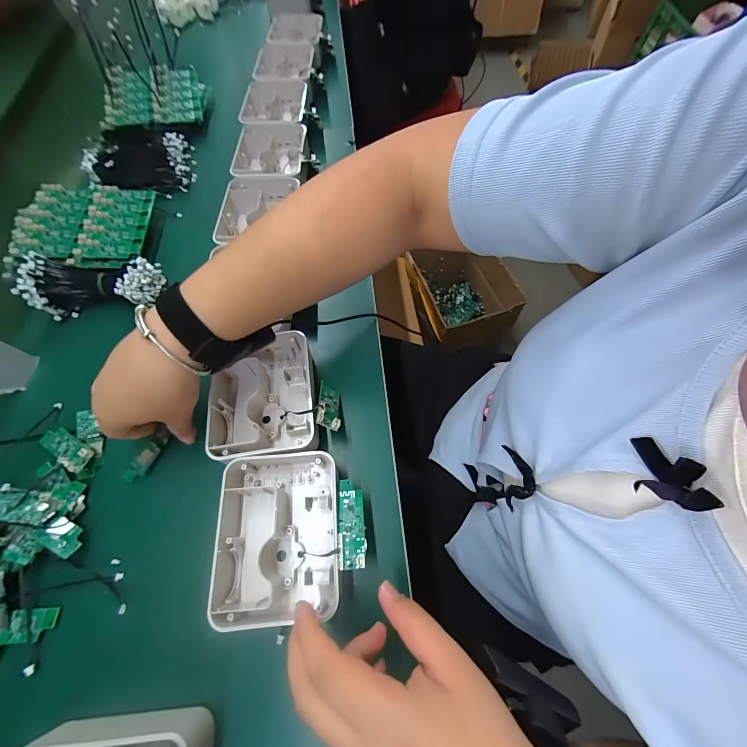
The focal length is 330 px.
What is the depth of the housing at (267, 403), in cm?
34.5
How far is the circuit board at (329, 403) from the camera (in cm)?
33.6
